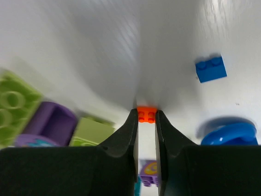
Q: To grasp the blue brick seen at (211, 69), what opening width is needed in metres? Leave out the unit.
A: 0.015
